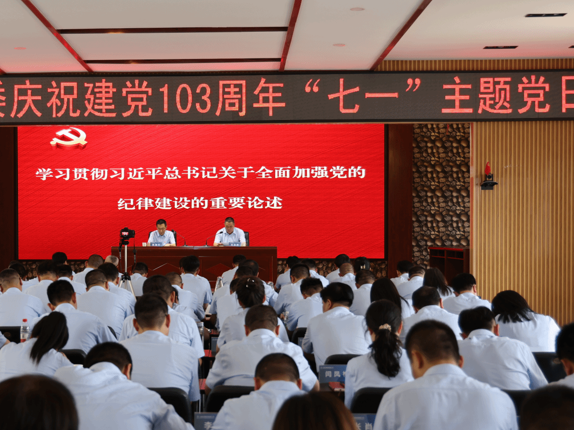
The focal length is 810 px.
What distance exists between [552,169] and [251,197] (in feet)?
16.3

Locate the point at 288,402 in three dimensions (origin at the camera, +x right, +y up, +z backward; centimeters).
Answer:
(0, -41, -178)

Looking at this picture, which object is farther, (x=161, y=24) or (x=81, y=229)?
(x=81, y=229)

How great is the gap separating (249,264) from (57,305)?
2665 mm

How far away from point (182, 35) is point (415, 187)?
674 cm

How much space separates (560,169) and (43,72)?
6987 millimetres

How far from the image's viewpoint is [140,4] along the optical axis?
765 centimetres

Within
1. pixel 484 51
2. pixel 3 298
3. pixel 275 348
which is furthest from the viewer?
pixel 484 51

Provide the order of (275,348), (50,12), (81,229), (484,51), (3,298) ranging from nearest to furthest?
(275,348) → (3,298) → (50,12) → (484,51) → (81,229)

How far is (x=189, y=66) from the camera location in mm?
10284

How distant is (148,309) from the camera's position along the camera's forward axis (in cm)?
444

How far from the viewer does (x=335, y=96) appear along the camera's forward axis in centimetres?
1038

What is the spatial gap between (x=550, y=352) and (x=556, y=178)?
647 cm

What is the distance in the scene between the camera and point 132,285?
29.1 ft

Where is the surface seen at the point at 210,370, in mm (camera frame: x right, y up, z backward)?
(-416, -854, -4388)

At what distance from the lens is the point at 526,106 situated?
1042 centimetres

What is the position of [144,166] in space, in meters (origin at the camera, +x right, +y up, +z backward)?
(-2.46, 0.84, -13.88)

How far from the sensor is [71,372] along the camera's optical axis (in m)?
3.02

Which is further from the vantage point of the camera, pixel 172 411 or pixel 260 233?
pixel 260 233

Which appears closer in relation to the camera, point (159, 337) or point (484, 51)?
point (159, 337)

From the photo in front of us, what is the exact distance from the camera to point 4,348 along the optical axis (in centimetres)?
423

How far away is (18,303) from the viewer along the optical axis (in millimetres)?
6480

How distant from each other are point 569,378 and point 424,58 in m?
8.05
